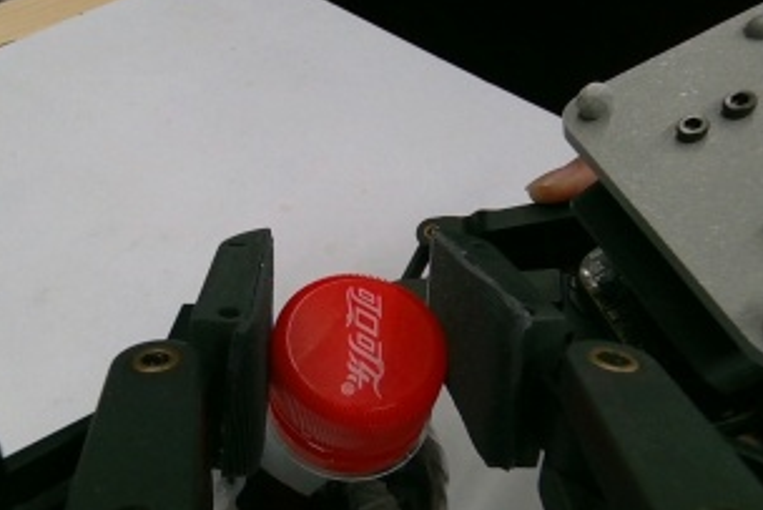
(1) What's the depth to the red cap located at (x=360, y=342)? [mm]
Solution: 93mm
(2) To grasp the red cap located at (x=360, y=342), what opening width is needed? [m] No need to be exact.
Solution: 0.03m
